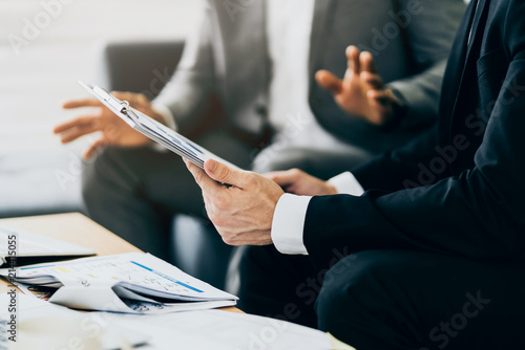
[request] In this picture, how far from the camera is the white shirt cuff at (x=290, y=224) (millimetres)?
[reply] 1289 millimetres
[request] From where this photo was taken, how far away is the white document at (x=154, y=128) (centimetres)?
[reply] 120.2 centimetres
